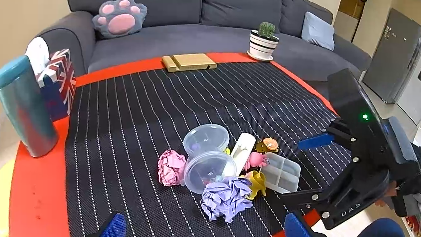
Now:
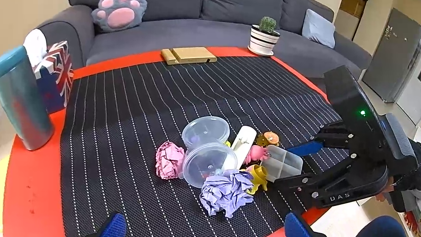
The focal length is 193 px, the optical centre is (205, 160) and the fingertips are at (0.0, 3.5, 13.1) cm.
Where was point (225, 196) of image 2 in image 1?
[224, 201]
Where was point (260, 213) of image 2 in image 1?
[260, 217]
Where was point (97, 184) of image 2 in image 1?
[101, 190]
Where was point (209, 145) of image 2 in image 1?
[209, 153]
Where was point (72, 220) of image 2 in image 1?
[77, 226]
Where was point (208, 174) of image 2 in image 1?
[209, 180]
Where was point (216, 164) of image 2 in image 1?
[216, 171]
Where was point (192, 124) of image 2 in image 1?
[193, 132]
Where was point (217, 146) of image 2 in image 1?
[217, 154]
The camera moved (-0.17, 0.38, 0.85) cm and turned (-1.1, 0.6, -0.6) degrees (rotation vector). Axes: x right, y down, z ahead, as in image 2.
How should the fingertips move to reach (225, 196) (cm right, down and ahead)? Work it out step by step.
In image 1: (224, 201)
Lens distortion: small
With the camera's turn undone = (224, 201) rotated by (1.1, -0.6, 0.6) degrees = (221, 197)
Disparity in x = 221 - 225 = -4 px, too small to triangulate
Depth ≈ 18.1 cm
Right of the camera = (x - centre x) × depth / focal length = (225 - 205) × 18.1 / 193 = 1.9 cm
Down from the camera = (y - centre y) × depth / focal length = (196 - 160) × 18.1 / 193 = 3.4 cm
From the fingertips = (right, down, depth) - fingertips = (1.9, 3.4, 18.1) - (0.0, 3.5, 13.1) = (1.9, -0.1, 5.0) cm
Would the fingertips close on that exact spot? no
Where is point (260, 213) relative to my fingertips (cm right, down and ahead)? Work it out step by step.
In image 1: (260, 217)
Lens distortion: small
With the camera's turn undone = (260, 217) rotated by (1.1, -0.6, 0.6) degrees = (257, 213)
Disparity in x = 257 - 260 = -3 px, too small to triangulate
Depth ≈ 21.0 cm
Right of the camera ≈ 6.5 cm
Down from the camera ≈ 6.1 cm
From the fingertips = (right, down, depth) - fingertips = (6.5, 6.1, 21.0) - (0.0, 3.5, 13.1) = (6.5, 2.6, 7.9) cm
Would the fingertips close on that exact spot? no
